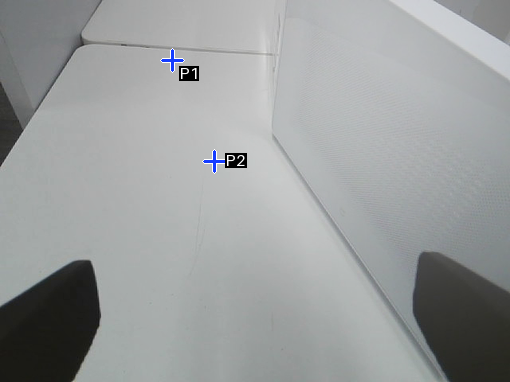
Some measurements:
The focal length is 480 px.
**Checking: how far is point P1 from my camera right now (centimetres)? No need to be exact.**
Around 69 cm

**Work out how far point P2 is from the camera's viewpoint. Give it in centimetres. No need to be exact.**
Around 53 cm

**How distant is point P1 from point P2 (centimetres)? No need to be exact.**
Around 23 cm

